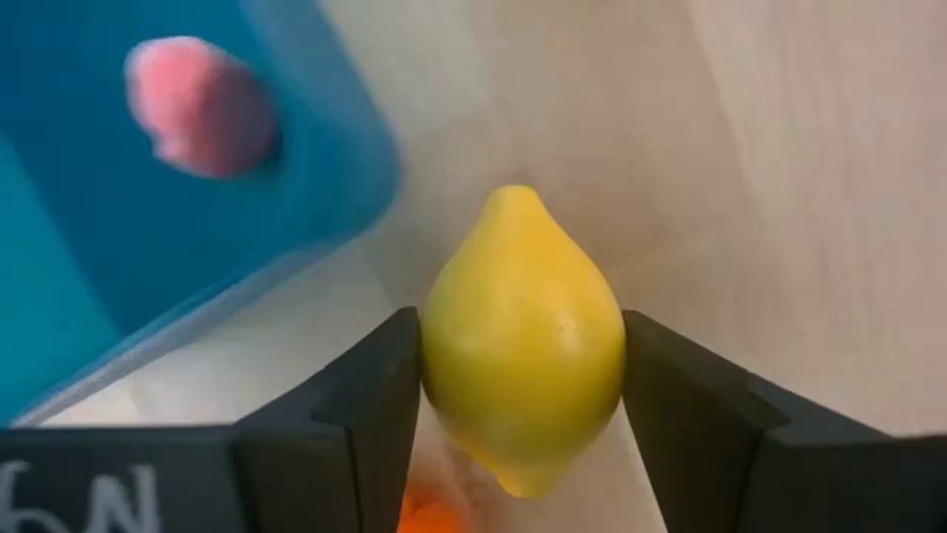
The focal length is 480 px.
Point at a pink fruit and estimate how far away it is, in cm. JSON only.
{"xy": [201, 108], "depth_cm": 10.9}
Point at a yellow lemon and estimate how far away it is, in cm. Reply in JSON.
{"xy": [521, 317], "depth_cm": 9.0}
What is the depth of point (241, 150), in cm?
11.7
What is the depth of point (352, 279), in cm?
13.8
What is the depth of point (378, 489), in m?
0.072
